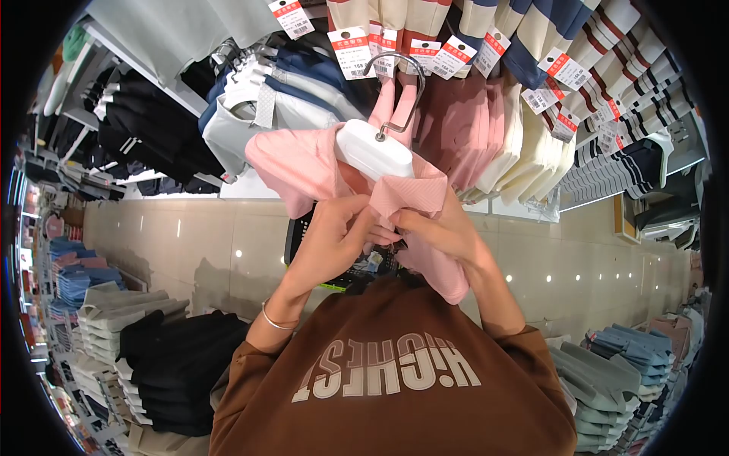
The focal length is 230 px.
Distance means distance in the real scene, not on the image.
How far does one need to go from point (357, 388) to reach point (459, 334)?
0.549 feet

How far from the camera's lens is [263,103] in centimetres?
44.0

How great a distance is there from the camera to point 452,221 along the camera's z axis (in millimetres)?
240

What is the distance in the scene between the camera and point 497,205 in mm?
1270

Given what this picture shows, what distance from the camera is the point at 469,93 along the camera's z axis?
44.1cm

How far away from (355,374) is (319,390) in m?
0.040

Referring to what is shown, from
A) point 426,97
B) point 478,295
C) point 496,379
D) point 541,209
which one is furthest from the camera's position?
point 541,209

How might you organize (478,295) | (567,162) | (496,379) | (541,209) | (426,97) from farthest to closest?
(541,209)
(426,97)
(567,162)
(478,295)
(496,379)

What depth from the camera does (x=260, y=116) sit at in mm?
477

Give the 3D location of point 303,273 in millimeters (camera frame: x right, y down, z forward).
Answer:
(-58, 40, 230)

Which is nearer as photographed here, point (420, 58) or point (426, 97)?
point (420, 58)

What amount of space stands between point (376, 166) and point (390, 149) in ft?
0.089

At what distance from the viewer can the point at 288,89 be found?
1.519 feet

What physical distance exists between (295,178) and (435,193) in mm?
189

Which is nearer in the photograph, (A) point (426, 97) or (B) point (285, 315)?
(B) point (285, 315)

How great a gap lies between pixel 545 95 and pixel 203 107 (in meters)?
0.865

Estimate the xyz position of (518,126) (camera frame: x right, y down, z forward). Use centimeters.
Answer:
(38.1, -25.8, 42.3)

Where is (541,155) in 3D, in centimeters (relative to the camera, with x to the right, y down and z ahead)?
(45.5, -19.6, 43.1)

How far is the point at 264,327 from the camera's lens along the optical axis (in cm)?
27.7

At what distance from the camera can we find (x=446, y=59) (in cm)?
26.8

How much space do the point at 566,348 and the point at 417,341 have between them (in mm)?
1413

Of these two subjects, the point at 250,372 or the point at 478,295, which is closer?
the point at 250,372

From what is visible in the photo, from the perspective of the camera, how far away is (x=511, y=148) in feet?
1.469
